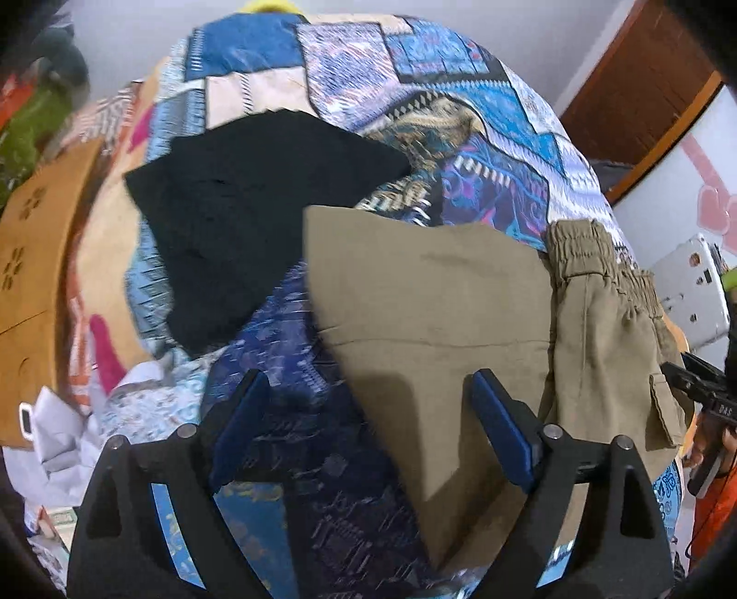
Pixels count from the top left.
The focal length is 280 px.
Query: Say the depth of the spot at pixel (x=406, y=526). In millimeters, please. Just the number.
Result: 93
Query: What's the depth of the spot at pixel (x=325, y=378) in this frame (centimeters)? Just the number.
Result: 14.7
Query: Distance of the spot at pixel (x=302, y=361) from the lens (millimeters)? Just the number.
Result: 153
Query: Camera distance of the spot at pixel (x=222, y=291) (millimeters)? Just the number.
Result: 200
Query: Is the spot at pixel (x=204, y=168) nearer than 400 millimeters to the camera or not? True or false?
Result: true
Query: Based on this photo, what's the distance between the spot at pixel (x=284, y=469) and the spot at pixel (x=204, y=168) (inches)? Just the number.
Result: 11.6
